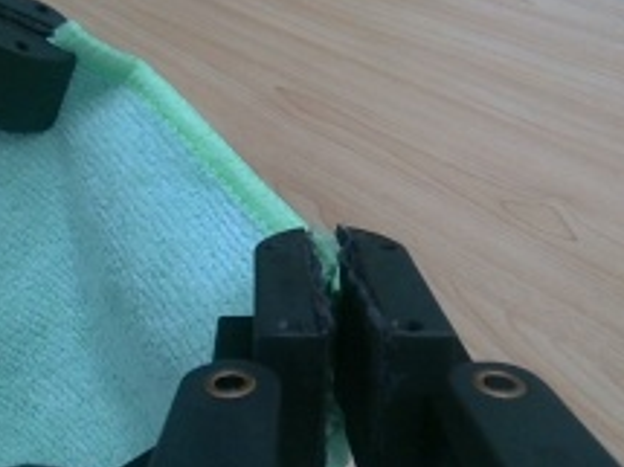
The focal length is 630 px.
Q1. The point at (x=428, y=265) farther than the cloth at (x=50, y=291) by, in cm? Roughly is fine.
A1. 11 cm

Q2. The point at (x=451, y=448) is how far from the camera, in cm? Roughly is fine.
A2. 7 cm

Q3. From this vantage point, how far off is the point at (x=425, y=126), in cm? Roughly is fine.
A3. 30 cm

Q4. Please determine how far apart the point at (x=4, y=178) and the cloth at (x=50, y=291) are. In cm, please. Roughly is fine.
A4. 3 cm

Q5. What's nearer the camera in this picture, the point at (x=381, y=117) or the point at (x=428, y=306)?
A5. The point at (x=428, y=306)

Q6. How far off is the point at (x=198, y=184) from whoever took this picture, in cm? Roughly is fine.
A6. 11 cm

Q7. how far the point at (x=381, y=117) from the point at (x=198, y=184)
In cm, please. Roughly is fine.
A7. 20 cm

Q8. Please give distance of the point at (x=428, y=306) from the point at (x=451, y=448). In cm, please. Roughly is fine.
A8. 2 cm

